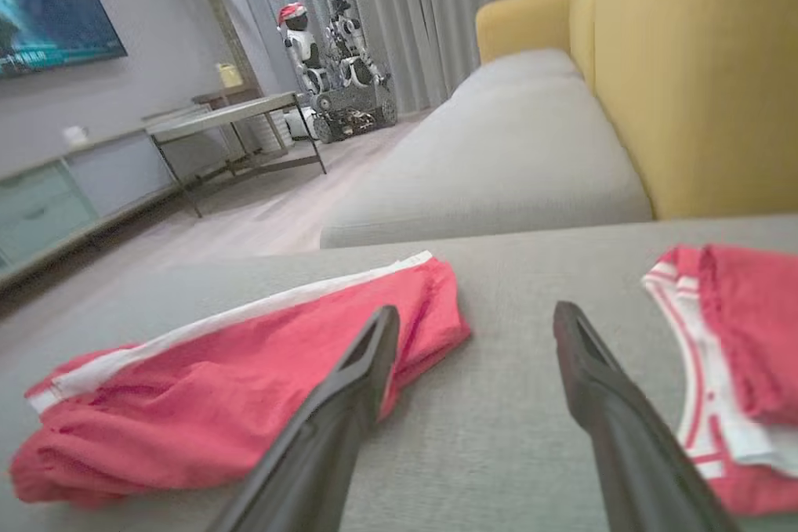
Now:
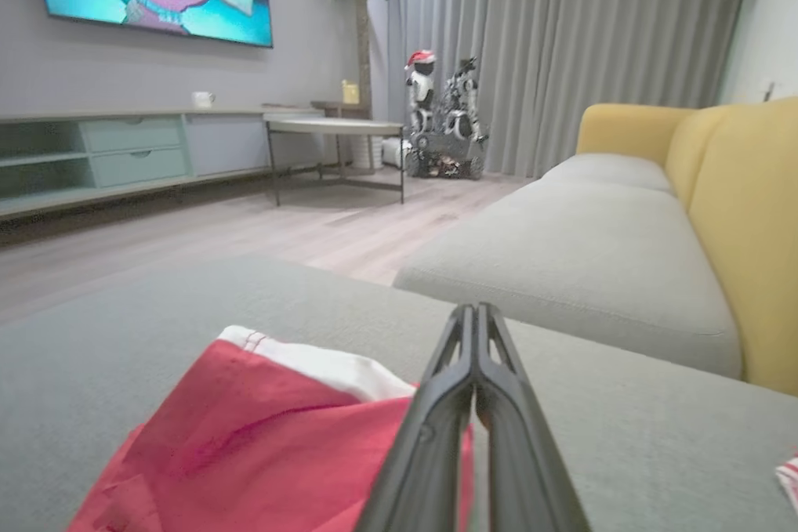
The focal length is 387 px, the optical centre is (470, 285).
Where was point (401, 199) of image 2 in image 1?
[323, 169]
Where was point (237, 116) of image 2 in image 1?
[120, 140]
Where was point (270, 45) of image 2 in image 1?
[123, 53]
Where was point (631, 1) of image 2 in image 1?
out of view
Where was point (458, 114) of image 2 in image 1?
[350, 61]
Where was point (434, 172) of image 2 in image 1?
[348, 131]
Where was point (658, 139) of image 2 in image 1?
[556, 22]
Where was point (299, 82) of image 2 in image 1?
[170, 82]
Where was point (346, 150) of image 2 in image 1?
[250, 138]
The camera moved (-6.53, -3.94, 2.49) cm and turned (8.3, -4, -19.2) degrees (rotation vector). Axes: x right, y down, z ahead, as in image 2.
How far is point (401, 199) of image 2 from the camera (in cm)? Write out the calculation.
Match in image 1: (323, 169)
Lens distortion: small
With the camera's turn undone = (323, 169) rotated by (-8.3, 4, 19.2) degrees = (392, 194)
Disparity in x = 392 - 401 = -9 px, too small to triangulate
Depth by eye ~ 246.0 cm
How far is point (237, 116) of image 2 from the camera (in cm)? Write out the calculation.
Match in image 1: (120, 140)
Lens distortion: too large to triangulate
Depth by eye ~ 222.1 cm
